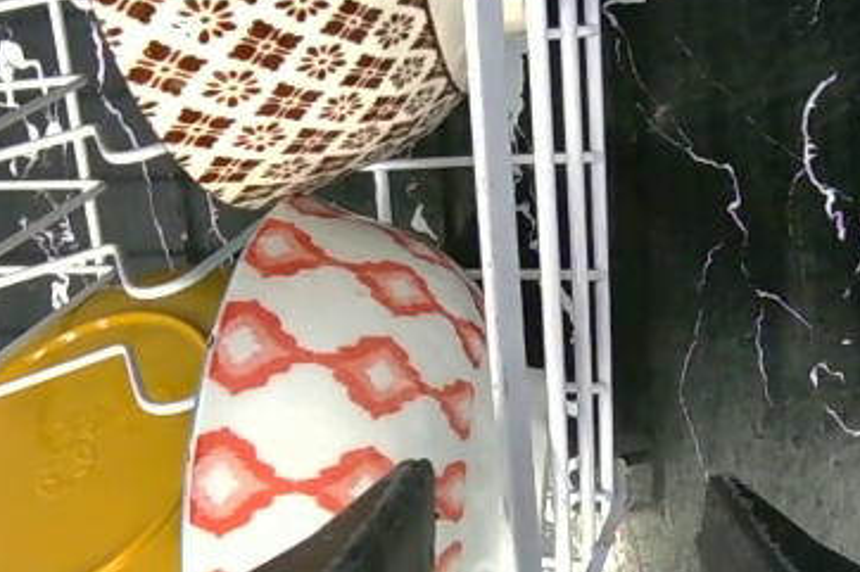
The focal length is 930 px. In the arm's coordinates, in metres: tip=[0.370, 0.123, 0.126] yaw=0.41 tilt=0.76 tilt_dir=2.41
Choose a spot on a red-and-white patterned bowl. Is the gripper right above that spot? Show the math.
Red-and-white patterned bowl: at (348, 361)
Going straight down, the gripper lands at: (719, 367)
Gap right in the image ≈ -0.040 m
Gap up in the image ≈ 0.018 m
Image right, in the arm's axes = (cos(yaw), sin(yaw)) = (cos(0.41), sin(0.41)) = (0.917, 0.399)
Image up, in the arm's axes = (-sin(yaw), cos(yaw)) = (-0.399, 0.917)
Move = gap right × image right + gap up × image up = -0.040 × (0.917, 0.399) + 0.018 × (-0.399, 0.917) = (-0.044, 0.001) m
Goal = tip + move = (0.370, 0.123) + (-0.044, 0.001) = (0.326, 0.124) m
Length of the move = √((-0.044)² + 0.001²) = 0.044 m
Lined up (within 0.02 m)? 0.044 ≥ 0.02, so no
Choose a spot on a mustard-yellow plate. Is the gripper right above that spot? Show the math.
Mustard-yellow plate: at (24, 547)
Going straight down, the gripper lands at: (719, 367)
Gap right in the image ≈ -0.145 m
Gap up in the image ≈ -0.036 m
Image right, in the arm's axes = (cos(yaw), sin(yaw)) = (cos(0.41), sin(0.41)) = (0.917, 0.399)
Image up, in the arm's axes = (-sin(yaw), cos(yaw)) = (-0.399, 0.917)
Move = gap right × image right + gap up × image up = -0.145 × (0.917, 0.399) + (-0.036) × (-0.399, 0.917) = (-0.119, -0.091) m
Goal = tip + move = (0.370, 0.123) + (-0.119, -0.091) = (0.251, 0.032) m
Length of the move = √((-0.119)² + (-0.091)²) = 0.150 m
Lined up (within 0.02 m)? 0.150 ≥ 0.02, so no
